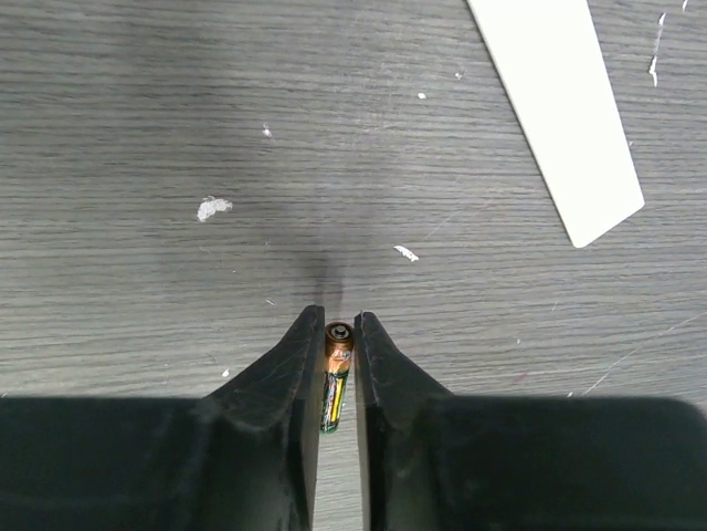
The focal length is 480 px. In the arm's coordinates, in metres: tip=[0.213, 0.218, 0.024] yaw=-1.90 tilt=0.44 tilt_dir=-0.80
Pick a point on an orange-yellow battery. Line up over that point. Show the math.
Orange-yellow battery: at (337, 329)
Going straight down, the gripper lands at: (330, 295)
Error right in the picture ≈ 0.000 m
Error up in the picture ≈ -0.003 m
Picture right, in the arm's axes = (cos(yaw), sin(yaw)) = (cos(-1.90), sin(-1.90)) = (-0.323, -0.946)
Picture up, in the arm's axes = (-sin(yaw), cos(yaw)) = (0.946, -0.323)
Move = error right × picture right + error up × picture up = 0.000 × (-0.323, -0.946) + (-0.003) × (0.946, -0.323) = (-0.003, 0.001) m
Target = tip + move = (0.213, 0.218) + (-0.003, 0.001) = (0.210, 0.219) m
Distance to move = √((-0.003)² + 0.001²) = 0.003 m
Lined up already (within 0.02 m)? 0.003 < 0.02, so yes
